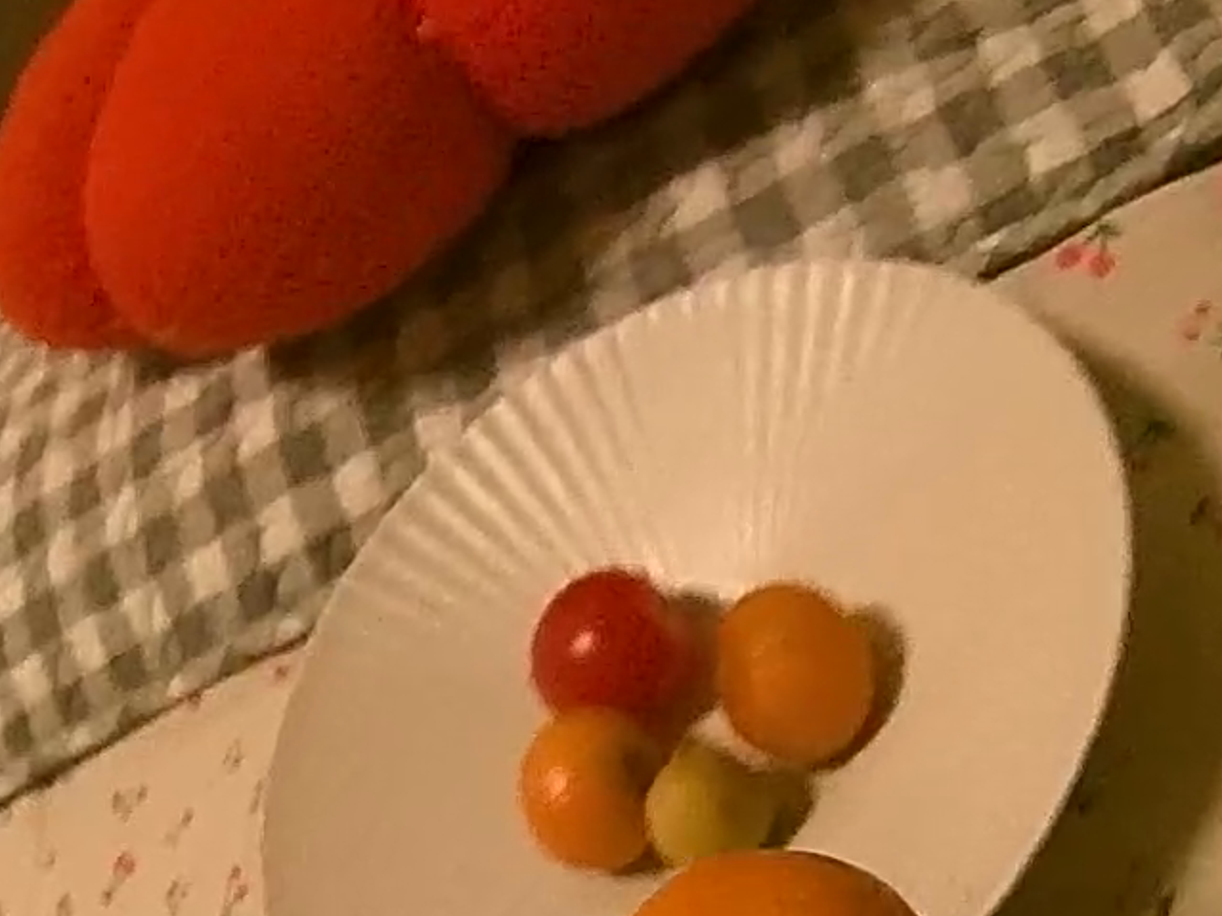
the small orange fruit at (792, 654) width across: 0.032 meters
